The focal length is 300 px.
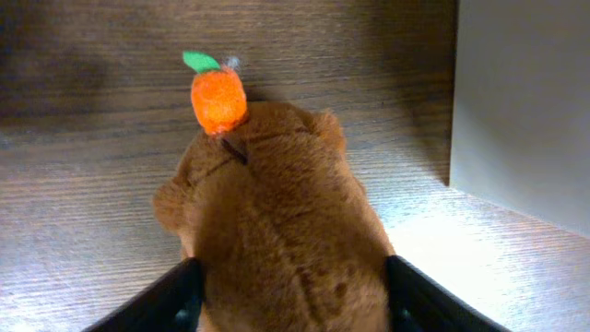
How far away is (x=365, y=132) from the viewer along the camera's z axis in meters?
0.165

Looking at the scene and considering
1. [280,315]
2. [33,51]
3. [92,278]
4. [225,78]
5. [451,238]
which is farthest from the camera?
[451,238]

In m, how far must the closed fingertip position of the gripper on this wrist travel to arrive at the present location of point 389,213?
0.099

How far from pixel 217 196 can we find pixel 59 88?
0.332 feet

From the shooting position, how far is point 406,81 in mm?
165

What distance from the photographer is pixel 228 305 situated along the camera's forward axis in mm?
79

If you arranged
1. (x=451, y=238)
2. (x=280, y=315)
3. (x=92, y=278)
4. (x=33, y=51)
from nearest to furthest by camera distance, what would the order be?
(x=280, y=315) < (x=33, y=51) < (x=92, y=278) < (x=451, y=238)

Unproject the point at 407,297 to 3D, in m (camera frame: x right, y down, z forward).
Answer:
(0.028, 0.033, 0.076)

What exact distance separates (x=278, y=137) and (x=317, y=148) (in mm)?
13

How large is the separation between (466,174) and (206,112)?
5.50 inches

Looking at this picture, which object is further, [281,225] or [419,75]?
[419,75]

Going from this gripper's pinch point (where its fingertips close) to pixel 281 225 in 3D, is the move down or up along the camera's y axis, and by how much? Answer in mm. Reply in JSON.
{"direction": "up", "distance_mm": 18}

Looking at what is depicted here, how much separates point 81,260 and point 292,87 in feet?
0.443

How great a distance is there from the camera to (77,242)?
14.4 centimetres

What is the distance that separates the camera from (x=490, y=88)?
0.142 metres

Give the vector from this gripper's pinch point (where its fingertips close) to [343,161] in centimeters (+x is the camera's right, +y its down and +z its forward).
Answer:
(1.7, -3.5, 0.8)

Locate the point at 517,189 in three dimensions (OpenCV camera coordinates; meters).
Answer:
(0.099, 0.010, 0.132)

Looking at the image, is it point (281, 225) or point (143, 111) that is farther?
point (143, 111)

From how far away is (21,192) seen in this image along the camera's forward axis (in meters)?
0.135

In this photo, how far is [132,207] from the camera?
146 mm

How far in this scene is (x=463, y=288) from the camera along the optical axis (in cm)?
19.9

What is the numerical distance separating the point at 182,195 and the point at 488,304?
22.0 cm

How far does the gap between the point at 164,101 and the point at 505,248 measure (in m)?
0.229

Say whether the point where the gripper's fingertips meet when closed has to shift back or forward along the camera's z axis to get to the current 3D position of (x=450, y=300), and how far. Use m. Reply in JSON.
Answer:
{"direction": "back", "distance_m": 0.031}

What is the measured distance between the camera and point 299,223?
8.3 centimetres

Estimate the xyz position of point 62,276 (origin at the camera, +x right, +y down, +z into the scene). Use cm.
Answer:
(-11.4, 5.4, 14.5)

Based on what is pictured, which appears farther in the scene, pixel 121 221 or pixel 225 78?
pixel 121 221
